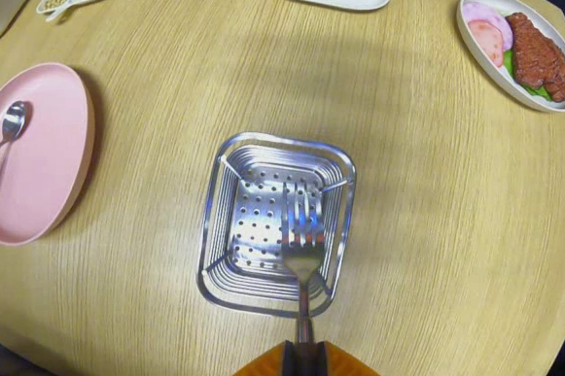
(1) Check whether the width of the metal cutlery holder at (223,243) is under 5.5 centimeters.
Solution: no
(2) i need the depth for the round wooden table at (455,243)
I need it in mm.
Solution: 277 millimeters
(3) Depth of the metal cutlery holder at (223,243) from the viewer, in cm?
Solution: 26 centimeters
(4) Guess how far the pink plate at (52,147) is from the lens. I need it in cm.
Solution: 24 centimeters
